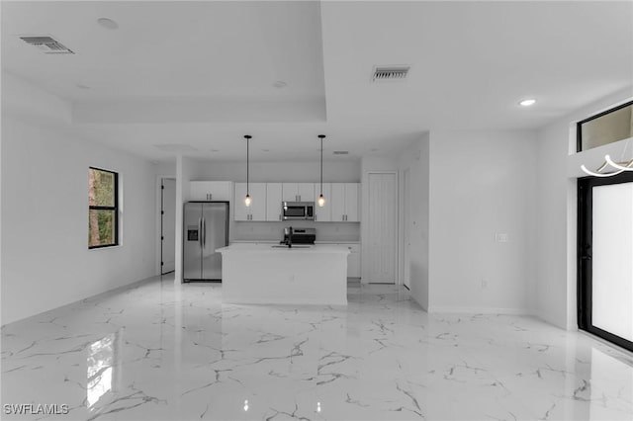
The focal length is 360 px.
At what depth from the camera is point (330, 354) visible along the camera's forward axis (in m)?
3.61

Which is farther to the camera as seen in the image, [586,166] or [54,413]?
[586,166]

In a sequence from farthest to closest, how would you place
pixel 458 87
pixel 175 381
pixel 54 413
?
pixel 458 87
pixel 175 381
pixel 54 413

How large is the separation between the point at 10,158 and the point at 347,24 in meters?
4.68

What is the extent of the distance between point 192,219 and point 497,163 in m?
5.69

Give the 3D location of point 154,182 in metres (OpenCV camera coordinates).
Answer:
(-3.64, -0.64, 8.20)

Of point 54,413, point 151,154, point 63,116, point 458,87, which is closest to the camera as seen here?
point 54,413

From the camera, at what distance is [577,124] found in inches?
174

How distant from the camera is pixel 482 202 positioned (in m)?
5.23

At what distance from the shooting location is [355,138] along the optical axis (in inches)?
230

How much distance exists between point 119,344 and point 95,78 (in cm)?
294

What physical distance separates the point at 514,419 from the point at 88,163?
6637 millimetres

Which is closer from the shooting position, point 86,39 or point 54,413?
point 54,413

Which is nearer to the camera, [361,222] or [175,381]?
[175,381]

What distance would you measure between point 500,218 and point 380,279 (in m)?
2.93

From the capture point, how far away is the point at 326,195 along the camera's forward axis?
782 cm

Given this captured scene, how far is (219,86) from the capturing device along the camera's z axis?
439 centimetres

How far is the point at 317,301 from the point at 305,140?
103 inches

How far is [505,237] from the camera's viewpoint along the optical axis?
5199 mm

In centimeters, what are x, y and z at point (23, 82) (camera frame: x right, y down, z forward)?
(-330, -144, 409)

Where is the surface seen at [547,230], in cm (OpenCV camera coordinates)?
(311, 27, 490)

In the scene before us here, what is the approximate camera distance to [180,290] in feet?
22.2

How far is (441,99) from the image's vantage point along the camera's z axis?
12.9 feet
